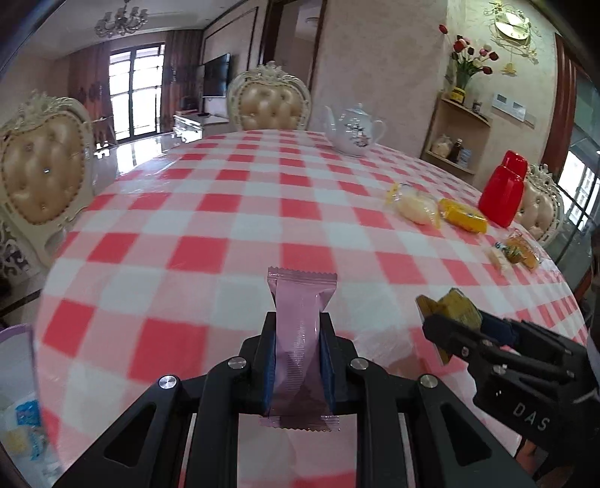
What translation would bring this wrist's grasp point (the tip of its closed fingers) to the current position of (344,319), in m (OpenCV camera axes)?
(0.041, 0.016, 0.054)

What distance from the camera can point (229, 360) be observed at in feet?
0.261

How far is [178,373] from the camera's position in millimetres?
127

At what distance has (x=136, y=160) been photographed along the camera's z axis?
2.573 m

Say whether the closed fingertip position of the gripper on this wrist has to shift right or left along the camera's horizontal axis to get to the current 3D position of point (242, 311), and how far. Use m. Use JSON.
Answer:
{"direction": "left", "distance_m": 0.042}

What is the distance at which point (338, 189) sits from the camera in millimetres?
395

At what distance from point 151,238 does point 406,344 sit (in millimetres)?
278

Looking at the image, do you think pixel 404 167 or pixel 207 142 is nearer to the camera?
pixel 207 142

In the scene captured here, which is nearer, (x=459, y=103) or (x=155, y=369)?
(x=155, y=369)

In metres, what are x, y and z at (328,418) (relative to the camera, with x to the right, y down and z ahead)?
(0.015, 0.071, 0.084)

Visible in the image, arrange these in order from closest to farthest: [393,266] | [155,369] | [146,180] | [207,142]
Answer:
[155,369]
[393,266]
[146,180]
[207,142]

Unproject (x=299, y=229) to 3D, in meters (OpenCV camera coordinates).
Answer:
(0.004, -0.034, 0.276)

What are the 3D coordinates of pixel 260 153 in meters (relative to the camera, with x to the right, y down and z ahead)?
(-0.083, -0.249, 0.504)

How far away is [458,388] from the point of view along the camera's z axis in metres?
0.137

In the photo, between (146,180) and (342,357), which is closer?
(342,357)

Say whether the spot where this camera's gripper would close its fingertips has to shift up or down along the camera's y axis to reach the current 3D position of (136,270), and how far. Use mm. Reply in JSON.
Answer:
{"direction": "up", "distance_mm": 24}

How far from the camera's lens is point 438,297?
220 mm

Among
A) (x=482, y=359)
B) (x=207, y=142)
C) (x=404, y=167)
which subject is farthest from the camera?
(x=404, y=167)

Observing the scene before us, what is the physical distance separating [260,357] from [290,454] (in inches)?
3.08

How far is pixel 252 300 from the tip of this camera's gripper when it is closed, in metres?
0.066

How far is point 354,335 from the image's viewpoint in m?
0.174

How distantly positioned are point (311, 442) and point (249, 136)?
752mm

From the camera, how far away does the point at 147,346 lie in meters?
0.135

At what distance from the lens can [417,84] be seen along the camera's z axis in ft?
2.907

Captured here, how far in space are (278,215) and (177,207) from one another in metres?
0.139

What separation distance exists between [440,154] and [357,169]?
37.07 inches

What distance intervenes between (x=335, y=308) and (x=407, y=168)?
0.667 m
